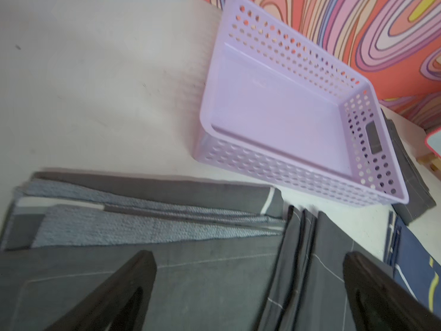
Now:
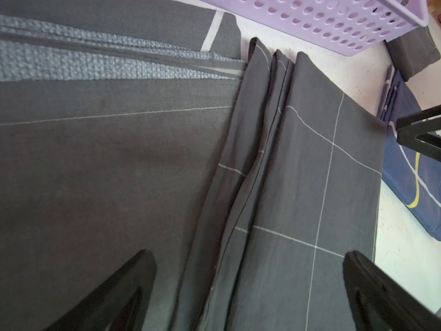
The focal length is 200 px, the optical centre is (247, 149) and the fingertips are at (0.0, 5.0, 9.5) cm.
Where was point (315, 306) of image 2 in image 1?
out of view
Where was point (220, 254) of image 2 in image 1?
out of view
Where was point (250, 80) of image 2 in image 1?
[289, 236]
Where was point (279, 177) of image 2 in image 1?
[308, 313]
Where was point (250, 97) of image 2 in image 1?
[289, 248]
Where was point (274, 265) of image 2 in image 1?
out of view
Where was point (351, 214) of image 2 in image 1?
out of view
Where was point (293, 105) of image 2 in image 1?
[316, 253]
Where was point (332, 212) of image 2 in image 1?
out of view
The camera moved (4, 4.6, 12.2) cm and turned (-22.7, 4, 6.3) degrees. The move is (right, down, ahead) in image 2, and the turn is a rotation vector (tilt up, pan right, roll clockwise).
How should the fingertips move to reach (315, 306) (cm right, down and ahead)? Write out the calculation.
In image 1: out of view, so can't triangulate
Estimated depth ≈ 17.4 cm
Right of the camera ≈ 6.0 cm
Down from the camera ≈ 12.8 cm
From the fingertips = (right, down, depth) - fingertips = (6.0, 12.8, 17.4) - (0.0, 5.0, 9.5) = (6.0, 7.8, 7.9) cm
Between the fingers? no
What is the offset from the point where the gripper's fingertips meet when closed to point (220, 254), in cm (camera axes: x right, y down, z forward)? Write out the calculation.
In image 1: out of view, so can't triangulate
Estimated depth ≈ 14.3 cm
Right of the camera ≈ -1.9 cm
Down from the camera ≈ 7.1 cm
From the fingertips = (right, down, depth) - fingertips = (-1.9, 7.1, 14.3) - (0.0, 5.0, 9.5) = (-1.9, 2.1, 4.8) cm
Between the fingers? no
